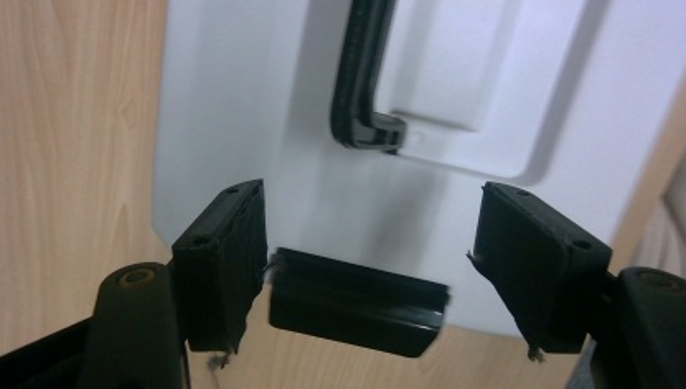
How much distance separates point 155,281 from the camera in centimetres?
6.6

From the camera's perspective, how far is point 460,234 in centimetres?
13.3

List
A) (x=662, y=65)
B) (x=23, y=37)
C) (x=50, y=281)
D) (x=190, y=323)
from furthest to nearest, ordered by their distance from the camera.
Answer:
(x=50, y=281)
(x=23, y=37)
(x=662, y=65)
(x=190, y=323)

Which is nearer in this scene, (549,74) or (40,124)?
(549,74)

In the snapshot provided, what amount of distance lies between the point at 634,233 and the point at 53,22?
46.7 cm

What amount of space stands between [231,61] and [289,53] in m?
0.021

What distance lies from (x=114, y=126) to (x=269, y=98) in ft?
0.701

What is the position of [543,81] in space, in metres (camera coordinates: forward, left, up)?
(0.127, -0.071, 0.040)

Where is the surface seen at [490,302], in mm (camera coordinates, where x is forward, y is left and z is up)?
(134, -55, -41)

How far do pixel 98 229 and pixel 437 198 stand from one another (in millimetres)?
296

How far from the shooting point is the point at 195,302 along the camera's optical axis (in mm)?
71

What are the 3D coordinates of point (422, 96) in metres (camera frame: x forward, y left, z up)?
(0.128, -0.028, 0.035)

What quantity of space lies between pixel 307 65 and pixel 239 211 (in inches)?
2.59

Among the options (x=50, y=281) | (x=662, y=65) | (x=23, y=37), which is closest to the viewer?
(x=662, y=65)

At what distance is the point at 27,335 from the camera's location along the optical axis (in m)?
0.328

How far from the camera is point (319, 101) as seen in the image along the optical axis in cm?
12.8

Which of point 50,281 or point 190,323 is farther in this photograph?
point 50,281

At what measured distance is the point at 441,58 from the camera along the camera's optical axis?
125mm

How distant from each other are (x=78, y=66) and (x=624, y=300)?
13.48 inches

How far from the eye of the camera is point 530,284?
8.0 cm

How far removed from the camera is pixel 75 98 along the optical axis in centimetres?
27.3

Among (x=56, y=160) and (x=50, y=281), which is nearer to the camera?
(x=56, y=160)

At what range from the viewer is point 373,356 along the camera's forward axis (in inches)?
12.49
